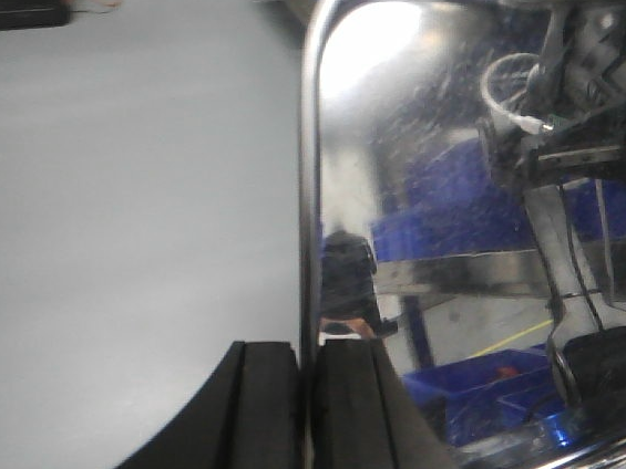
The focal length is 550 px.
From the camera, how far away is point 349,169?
0.513ft

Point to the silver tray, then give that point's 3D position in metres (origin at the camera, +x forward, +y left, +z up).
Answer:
[452,197], at (0.166, -0.042, 0.011)

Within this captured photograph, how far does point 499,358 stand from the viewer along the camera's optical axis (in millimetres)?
187

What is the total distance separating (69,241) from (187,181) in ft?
1.192

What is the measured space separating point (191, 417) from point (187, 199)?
151.4 cm

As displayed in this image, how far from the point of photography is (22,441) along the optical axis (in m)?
1.156

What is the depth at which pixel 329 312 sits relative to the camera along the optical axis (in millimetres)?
152

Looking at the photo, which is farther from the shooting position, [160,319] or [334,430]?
[160,319]

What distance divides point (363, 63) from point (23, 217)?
5.189ft

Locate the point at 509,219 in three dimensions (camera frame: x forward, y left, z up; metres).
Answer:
(0.177, -0.062, 0.005)

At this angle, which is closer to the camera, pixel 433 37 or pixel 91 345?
pixel 433 37

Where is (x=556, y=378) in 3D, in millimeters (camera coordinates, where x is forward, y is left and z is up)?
(196, -84, -50)

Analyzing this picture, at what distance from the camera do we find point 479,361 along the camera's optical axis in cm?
18.6

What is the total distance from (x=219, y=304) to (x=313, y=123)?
130.0 cm

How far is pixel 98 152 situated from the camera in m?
1.713

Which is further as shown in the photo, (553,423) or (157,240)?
(157,240)

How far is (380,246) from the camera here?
16.5 centimetres

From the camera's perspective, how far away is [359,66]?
15.3 cm
